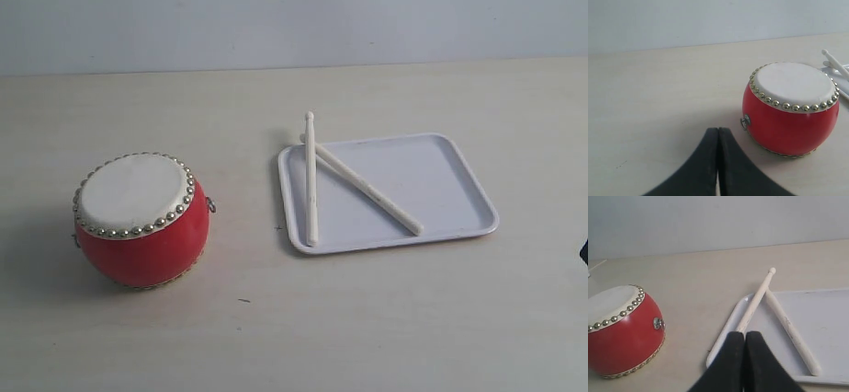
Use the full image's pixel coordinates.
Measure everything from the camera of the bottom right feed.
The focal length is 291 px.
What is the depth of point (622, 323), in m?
0.420
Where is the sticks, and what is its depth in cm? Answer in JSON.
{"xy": [791, 328], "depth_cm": 43.7}
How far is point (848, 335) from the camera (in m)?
0.401
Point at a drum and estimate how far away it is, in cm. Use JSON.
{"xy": [613, 330], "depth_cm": 41.4}
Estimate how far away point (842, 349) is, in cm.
38.2
